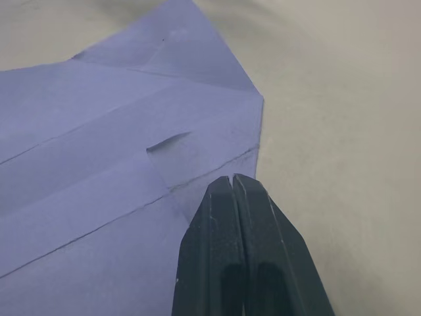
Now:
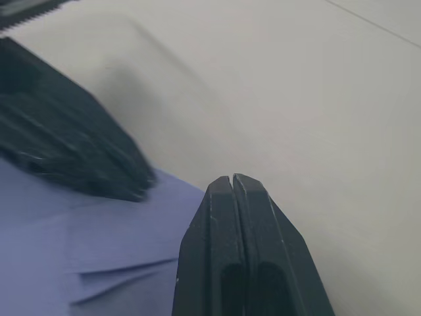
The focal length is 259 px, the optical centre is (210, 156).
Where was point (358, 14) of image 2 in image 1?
out of view
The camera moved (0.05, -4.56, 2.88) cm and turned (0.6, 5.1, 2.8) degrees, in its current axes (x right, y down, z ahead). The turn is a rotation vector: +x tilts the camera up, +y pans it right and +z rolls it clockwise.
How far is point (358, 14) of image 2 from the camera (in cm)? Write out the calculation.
Match in image 1: out of view, so can't triangulate
Depth by eye: about 20.6 cm
